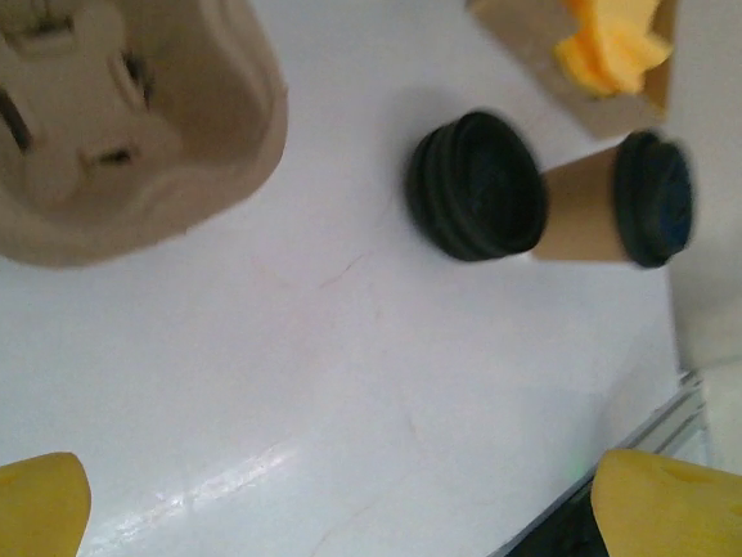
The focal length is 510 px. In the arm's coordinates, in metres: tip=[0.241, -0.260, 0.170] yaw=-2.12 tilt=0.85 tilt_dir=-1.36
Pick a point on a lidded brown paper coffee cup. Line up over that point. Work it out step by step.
Lidded brown paper coffee cup: pixel (581, 216)
Spot straight below the gripper: (113, 402)
Error right in the image ≈ 0.264 m
Error up in the image ≈ 0.101 m
Image right, in the arm's axes = (cos(yaw), sin(yaw)) = (cos(-2.12), sin(-2.12)) = (-0.522, -0.853)
Image up, in the arm's axes = (-sin(yaw), cos(yaw)) = (0.853, -0.522)
Move = error right × image right + error up × image up = 0.264 × (-0.522, -0.853) + 0.101 × (0.853, -0.522) = (-0.052, -0.278) m
Target = tip + move = (0.241, -0.260) + (-0.052, -0.278) = (0.189, -0.538) m
Distance to move = √((-0.052)² + (-0.278)²) = 0.283 m
Lined up to begin with (within 0.02 m)? 0.283 ≥ 0.02, so no
